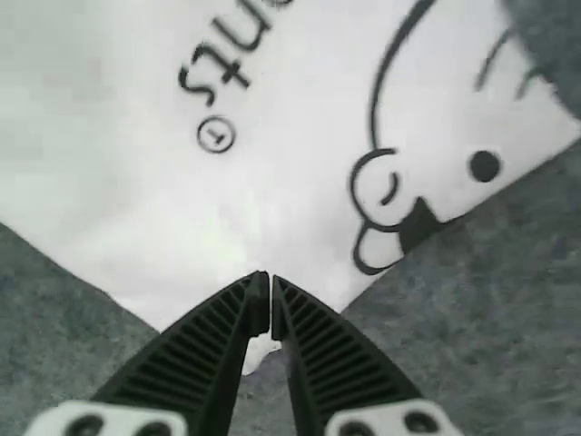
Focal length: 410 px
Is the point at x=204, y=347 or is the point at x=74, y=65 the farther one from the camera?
the point at x=74, y=65
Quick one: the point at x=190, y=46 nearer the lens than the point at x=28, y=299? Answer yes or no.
yes
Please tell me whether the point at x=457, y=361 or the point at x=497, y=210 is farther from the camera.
the point at x=457, y=361
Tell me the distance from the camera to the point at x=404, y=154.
around 0.157 meters
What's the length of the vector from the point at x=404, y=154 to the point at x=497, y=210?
around 0.044 meters
